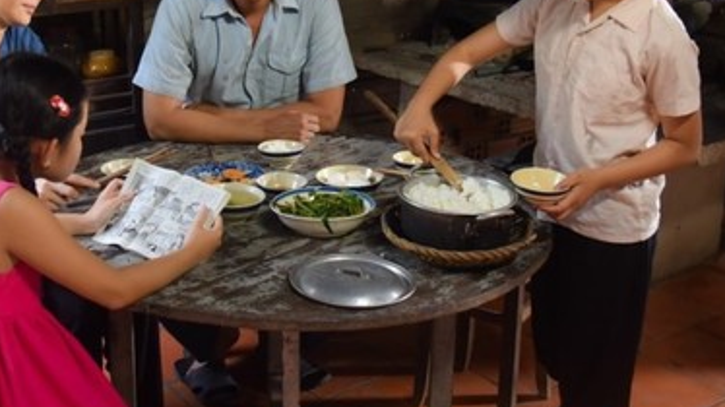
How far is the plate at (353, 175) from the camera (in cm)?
321.7
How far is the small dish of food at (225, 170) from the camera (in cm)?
328.3
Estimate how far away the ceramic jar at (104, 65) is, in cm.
518.4
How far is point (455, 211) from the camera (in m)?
2.596
